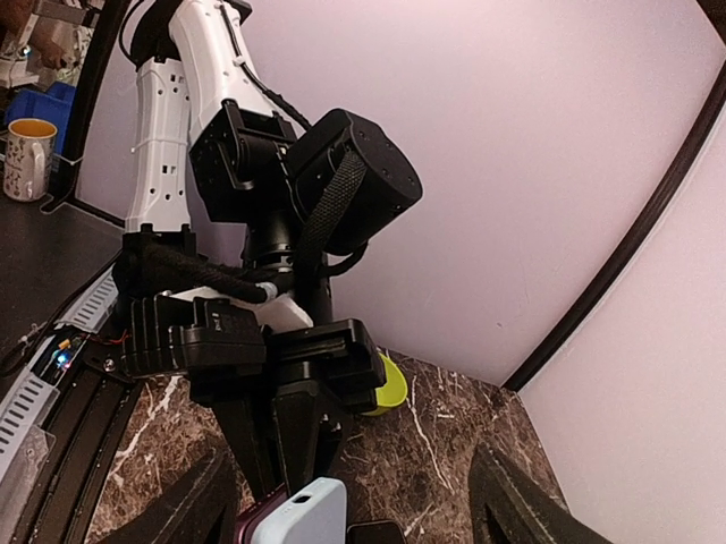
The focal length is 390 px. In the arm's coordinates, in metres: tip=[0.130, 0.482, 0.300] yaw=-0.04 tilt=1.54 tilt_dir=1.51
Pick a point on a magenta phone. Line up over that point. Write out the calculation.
Magenta phone: at (251, 518)
Going straight down, the gripper lands at: (285, 530)
Gap right in the image ≈ -0.009 m
Gap up in the image ≈ 0.008 m
Image right, in the arm's axes = (cos(yaw), sin(yaw)) = (cos(-0.04), sin(-0.04)) = (0.999, -0.040)
Image up, in the arm's axes = (-sin(yaw), cos(yaw)) = (0.040, 0.999)
Move = gap right × image right + gap up × image up = -0.009 × (0.999, -0.040) + 0.008 × (0.040, 0.999) = (-0.009, 0.008) m
Goal = tip + move = (0.130, 0.482) + (-0.009, 0.008) = (0.121, 0.490) m
Distance to move = √((-0.009)² + 0.008²) = 0.012 m
Lined up before the move (within 0.02 m)? 0.012 < 0.02, so yes
